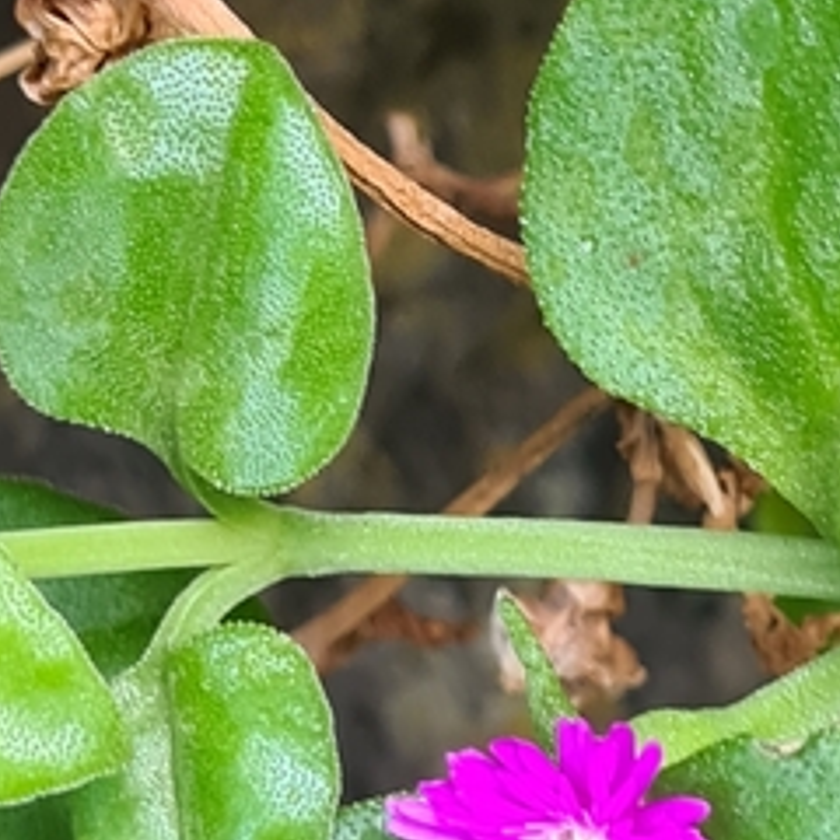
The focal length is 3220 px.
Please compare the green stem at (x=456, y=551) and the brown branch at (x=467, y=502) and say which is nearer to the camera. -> The green stem
